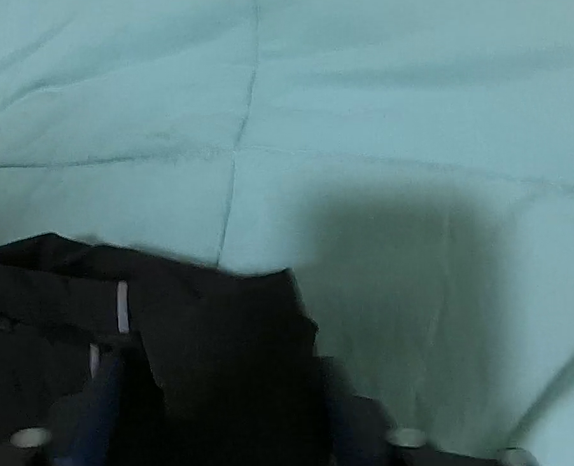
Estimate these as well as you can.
Would you say pixel (281, 414) or the quilt at (412, 61) is farther from the camera?
The quilt at (412, 61)
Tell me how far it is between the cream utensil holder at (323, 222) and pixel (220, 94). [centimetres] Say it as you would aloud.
Not in view
Tell me if pixel (179, 438) is nearer to the camera than 20 centimetres. (Y/N)
Y
I'd like the distance from the camera to pixel (401, 49). [centimetres] Say it as you would aloud.
Eighteen centimetres
